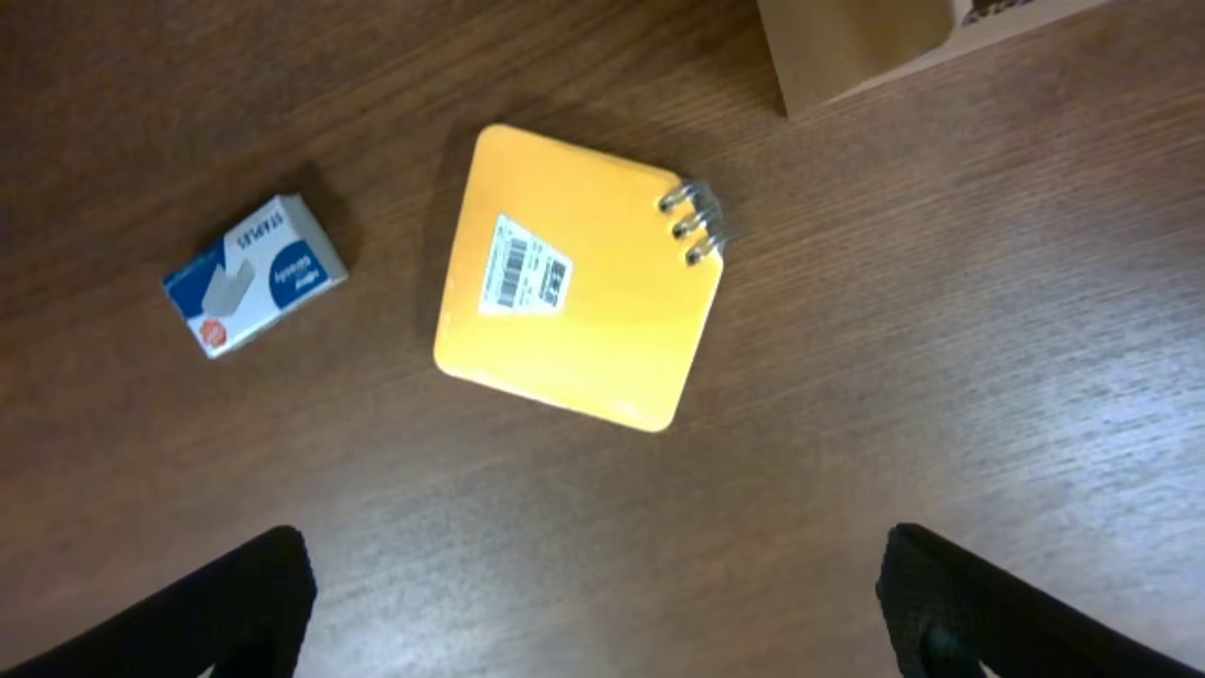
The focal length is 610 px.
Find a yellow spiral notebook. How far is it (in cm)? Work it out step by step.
Position in the image: (588, 262)
Edge pixels: (454, 244), (706, 315)
Apparent span = sqrt((706 - 454)^2 + (315 - 244)^2) = 262 px
Physical span ≈ 7.9 cm
Distance = focal length * physical span / apparent span = 610 * 7.9 / 262 = 18.4 cm
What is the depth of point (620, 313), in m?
0.186
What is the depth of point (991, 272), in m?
0.189
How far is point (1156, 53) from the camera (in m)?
0.171
